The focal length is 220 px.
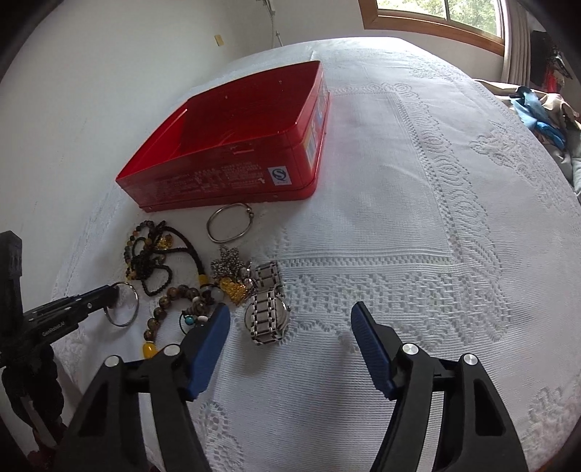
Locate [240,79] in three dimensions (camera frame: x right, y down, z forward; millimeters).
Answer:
(-81, -277, 284)

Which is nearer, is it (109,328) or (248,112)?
(109,328)

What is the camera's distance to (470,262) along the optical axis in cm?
12.1

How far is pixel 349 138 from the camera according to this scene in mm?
220

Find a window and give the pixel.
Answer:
[446, 14]

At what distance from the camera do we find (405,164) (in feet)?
0.593

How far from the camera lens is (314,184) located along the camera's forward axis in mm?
187

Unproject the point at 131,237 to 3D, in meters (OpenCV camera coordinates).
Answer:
(-0.208, -0.014, 0.240)

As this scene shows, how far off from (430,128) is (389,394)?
275 millimetres

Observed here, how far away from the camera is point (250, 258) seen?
175 millimetres

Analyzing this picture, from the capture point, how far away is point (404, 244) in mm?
143

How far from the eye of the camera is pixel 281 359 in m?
0.128

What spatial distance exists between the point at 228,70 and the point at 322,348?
106.4 cm

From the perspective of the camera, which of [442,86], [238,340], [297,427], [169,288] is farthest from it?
[442,86]

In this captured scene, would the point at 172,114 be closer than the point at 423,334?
No

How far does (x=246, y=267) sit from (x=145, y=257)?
130mm

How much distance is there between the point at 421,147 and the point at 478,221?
0.103 m

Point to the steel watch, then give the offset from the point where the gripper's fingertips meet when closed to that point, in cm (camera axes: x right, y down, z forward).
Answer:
(267,316), offset (-1.5, 0.5, 0.1)

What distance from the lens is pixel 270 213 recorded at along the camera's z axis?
194 millimetres
